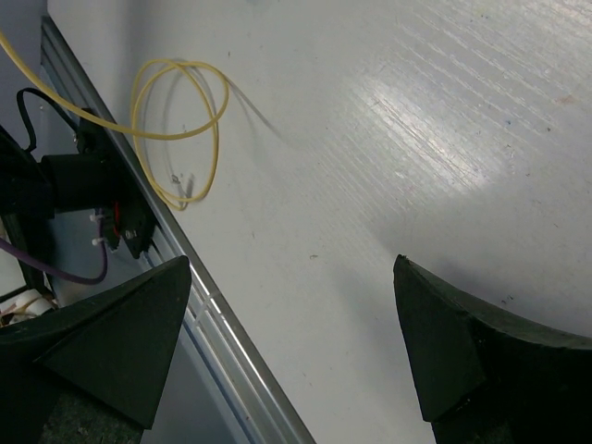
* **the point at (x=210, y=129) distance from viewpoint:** 28cm
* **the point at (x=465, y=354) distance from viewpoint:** 8cm
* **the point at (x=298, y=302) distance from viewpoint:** 24cm
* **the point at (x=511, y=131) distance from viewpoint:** 14cm
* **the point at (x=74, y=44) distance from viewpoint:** 46cm
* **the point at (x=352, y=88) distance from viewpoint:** 18cm
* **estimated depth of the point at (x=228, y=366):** 32cm
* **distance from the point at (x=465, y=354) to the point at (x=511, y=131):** 10cm
